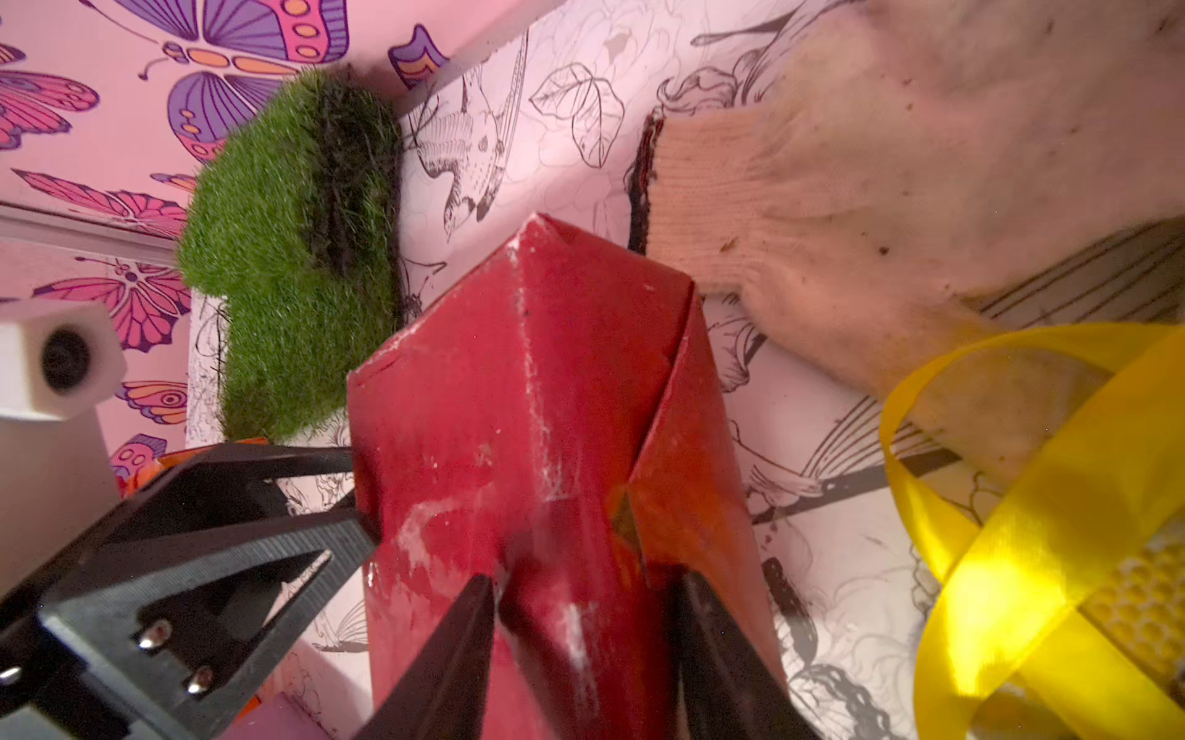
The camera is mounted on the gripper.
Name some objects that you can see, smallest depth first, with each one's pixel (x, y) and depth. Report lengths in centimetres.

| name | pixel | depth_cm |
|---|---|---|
| beige work glove | [908, 161] | 11.8 |
| green artificial grass | [292, 224] | 27.3 |

